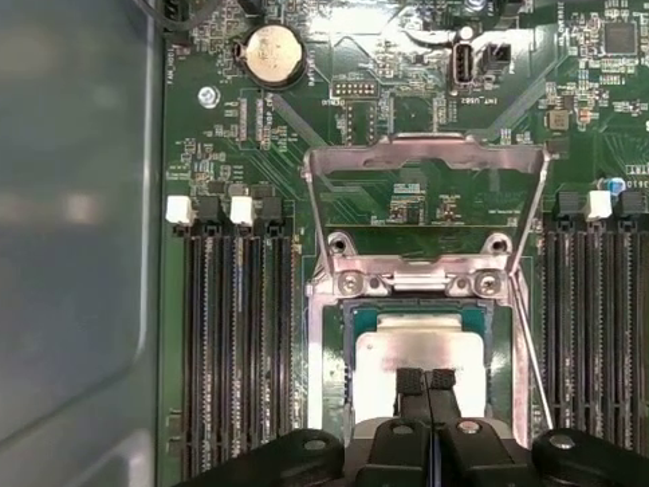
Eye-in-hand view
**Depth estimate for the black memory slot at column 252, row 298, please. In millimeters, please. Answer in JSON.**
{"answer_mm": 182}

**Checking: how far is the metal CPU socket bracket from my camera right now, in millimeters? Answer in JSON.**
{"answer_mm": 182}

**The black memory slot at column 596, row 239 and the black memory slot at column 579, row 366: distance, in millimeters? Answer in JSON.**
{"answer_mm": 44}

